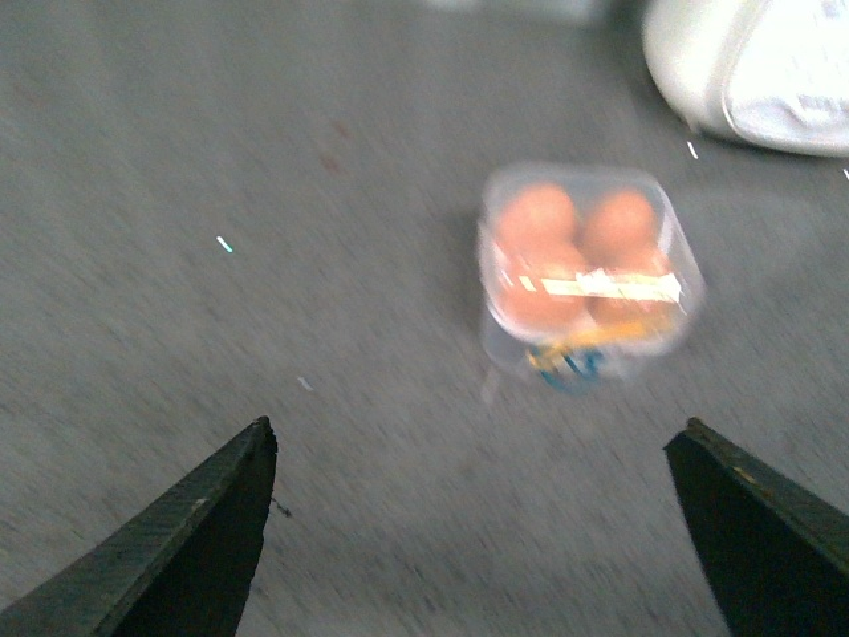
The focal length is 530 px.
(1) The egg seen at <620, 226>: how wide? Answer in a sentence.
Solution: It measures about 4.3 centimeters.
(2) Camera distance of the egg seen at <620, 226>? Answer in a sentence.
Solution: I'd say 27.1 centimeters.
